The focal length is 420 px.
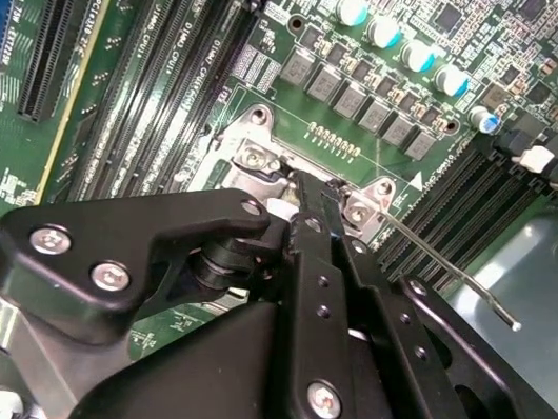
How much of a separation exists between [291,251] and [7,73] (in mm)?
115

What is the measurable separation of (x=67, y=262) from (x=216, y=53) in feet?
0.30

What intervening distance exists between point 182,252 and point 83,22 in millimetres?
86

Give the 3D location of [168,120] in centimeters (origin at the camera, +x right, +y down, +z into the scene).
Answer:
(-3.8, -3.1, 14.6)

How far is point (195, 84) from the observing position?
14.1cm

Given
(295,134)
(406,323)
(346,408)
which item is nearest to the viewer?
(346,408)

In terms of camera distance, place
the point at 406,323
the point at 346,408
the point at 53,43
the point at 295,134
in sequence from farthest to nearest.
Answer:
the point at 295,134
the point at 53,43
the point at 406,323
the point at 346,408

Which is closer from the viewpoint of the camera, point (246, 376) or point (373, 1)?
point (246, 376)

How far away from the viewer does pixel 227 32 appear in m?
0.13

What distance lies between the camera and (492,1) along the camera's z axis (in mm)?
131

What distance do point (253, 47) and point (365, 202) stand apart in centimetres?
7.0

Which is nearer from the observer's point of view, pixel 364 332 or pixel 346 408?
pixel 346 408

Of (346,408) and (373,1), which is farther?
(373,1)

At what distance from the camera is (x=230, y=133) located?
0.15 m

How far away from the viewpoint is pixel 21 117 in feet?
0.45

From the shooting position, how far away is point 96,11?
13.0cm

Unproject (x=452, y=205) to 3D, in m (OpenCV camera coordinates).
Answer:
(0.069, -0.001, 0.165)

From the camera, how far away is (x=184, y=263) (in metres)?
0.11

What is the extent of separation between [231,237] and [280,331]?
3.3 centimetres

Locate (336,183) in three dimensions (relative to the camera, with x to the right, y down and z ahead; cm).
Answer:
(2.2, -1.0, 15.8)

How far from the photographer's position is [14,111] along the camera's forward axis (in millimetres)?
146

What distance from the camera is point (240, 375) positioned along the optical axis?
68 millimetres
